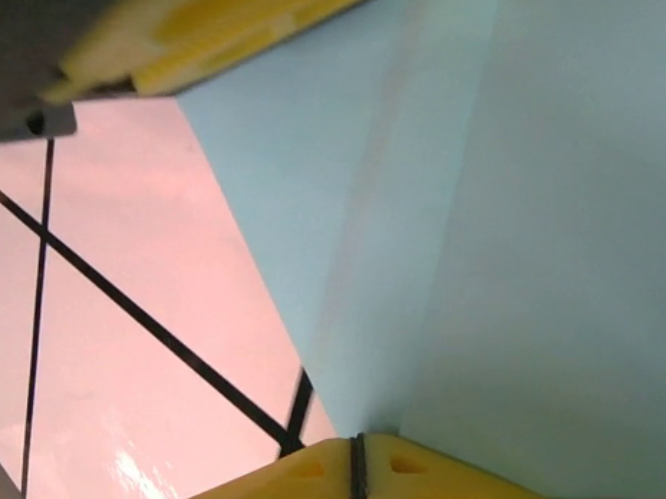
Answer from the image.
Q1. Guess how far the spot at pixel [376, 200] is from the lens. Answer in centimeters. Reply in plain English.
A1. Seen from the camera, the spot at pixel [376, 200] lies at a depth of 8.8 centimeters.

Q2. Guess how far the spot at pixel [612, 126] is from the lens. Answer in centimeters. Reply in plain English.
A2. Seen from the camera, the spot at pixel [612, 126] lies at a depth of 6.5 centimeters.

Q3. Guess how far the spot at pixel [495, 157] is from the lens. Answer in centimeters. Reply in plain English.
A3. Seen from the camera, the spot at pixel [495, 157] lies at a depth of 7.5 centimeters.

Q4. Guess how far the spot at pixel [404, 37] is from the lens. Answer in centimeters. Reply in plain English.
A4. Seen from the camera, the spot at pixel [404, 37] lies at a depth of 8.2 centimeters.

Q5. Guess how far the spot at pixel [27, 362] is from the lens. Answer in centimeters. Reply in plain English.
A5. Seen from the camera, the spot at pixel [27, 362] lies at a depth of 17.9 centimeters.

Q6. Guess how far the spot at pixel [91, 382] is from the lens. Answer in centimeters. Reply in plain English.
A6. Seen from the camera, the spot at pixel [91, 382] lies at a depth of 15.4 centimeters.

